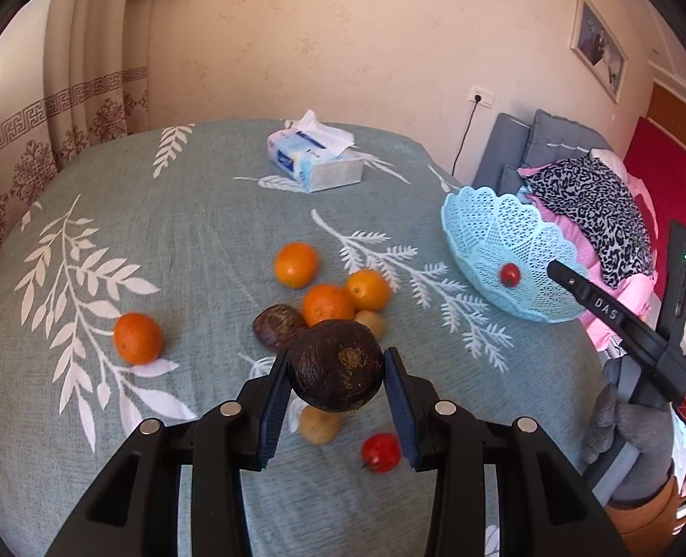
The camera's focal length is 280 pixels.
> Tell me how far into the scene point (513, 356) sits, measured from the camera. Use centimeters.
23.6
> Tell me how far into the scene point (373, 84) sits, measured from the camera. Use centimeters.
98.1
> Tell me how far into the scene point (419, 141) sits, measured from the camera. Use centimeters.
124.5
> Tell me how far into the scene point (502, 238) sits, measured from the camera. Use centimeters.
35.0
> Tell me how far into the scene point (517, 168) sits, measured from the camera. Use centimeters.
124.8
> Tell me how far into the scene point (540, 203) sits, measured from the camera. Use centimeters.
115.2
